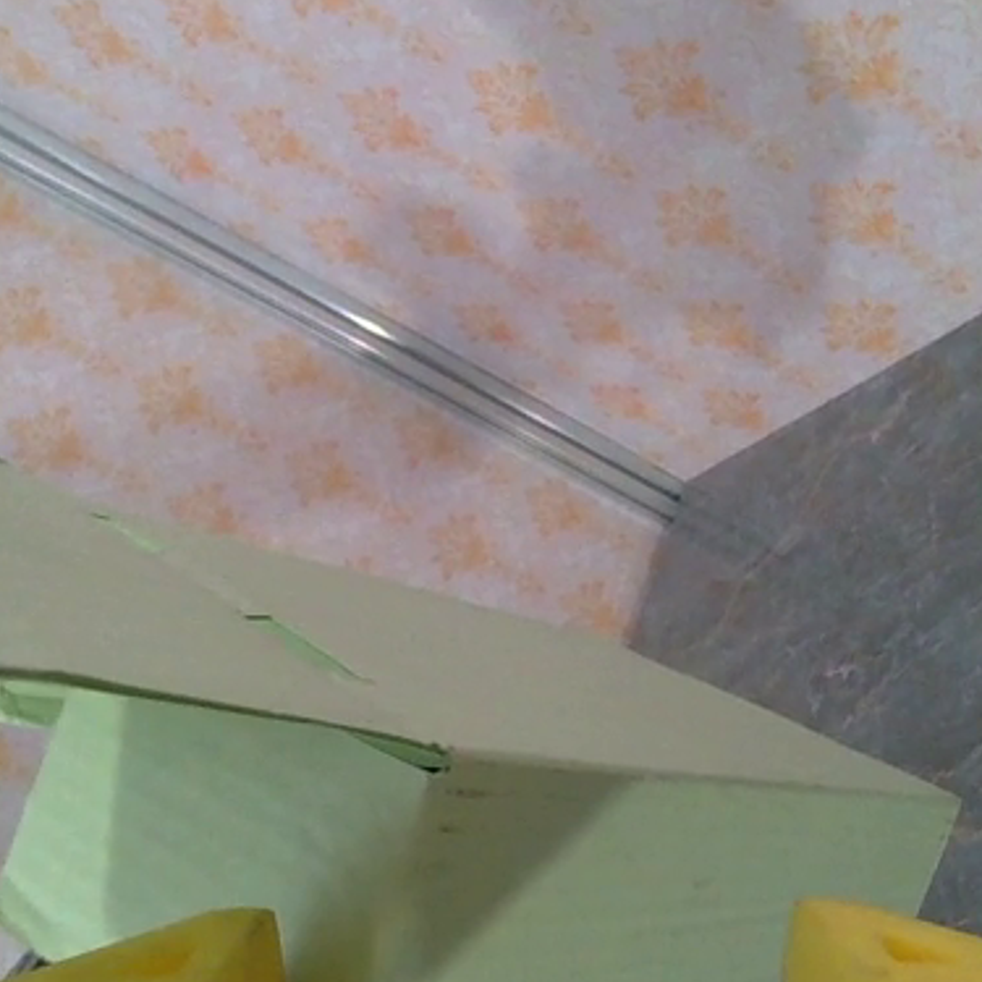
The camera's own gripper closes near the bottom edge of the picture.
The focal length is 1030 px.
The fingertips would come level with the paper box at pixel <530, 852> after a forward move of 11 millimetres.
